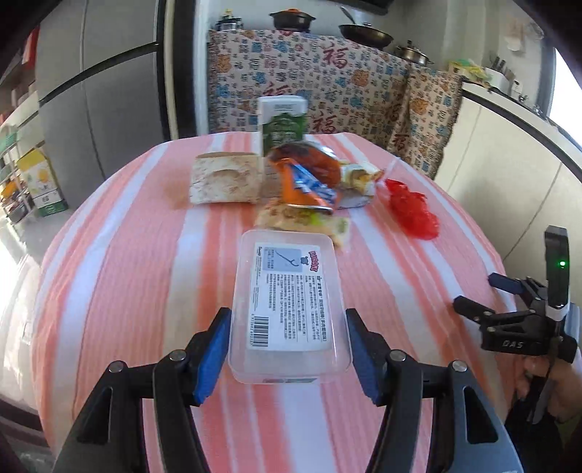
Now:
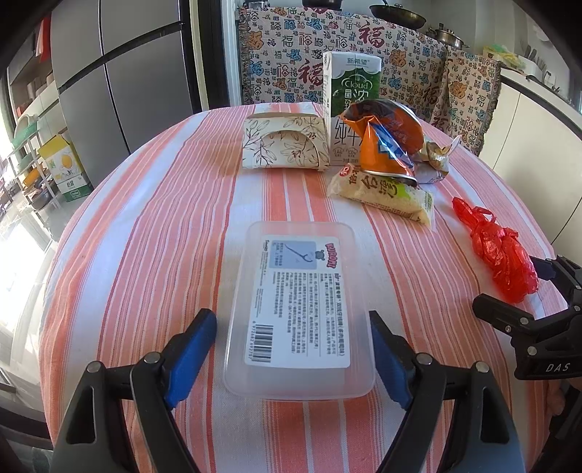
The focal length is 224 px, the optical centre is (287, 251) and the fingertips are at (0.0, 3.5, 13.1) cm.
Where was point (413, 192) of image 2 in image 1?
[327, 219]
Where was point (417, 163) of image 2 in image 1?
[343, 190]
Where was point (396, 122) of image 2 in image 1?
[312, 161]
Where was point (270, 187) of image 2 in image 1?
[210, 220]
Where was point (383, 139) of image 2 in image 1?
[299, 176]
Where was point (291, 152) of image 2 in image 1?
[230, 188]
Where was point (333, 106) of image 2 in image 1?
[264, 147]
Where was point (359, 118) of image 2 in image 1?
[278, 160]
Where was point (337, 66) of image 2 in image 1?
[267, 112]
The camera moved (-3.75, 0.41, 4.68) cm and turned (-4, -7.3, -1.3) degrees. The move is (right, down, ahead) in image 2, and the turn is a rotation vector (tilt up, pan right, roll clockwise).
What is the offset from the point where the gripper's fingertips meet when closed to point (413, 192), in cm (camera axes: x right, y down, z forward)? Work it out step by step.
In image 1: (327, 219)
Lens distortion: too large to triangulate
Estimated depth ≈ 16.0 cm
Right of the camera ≈ 10.5 cm
Down from the camera ≈ -5.0 cm
From the fingertips = (right, down, depth) − fingertips = (10.5, -5.0, 16.0) − (0.0, 3.5, 13.1) = (10.5, -8.5, 2.9) cm
Between the fingers? no
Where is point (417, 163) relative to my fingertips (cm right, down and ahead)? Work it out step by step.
In image 1: (343, 190)
Lens distortion: too large to triangulate
Estimated depth ≈ 18.2 cm
Right of the camera ≈ 12.9 cm
Down from the camera ≈ -8.8 cm
From the fingertips = (right, down, depth) − fingertips = (12.9, -8.8, 18.2) − (0.0, 3.5, 13.1) = (12.9, -12.3, 5.1) cm
Between the fingers? no
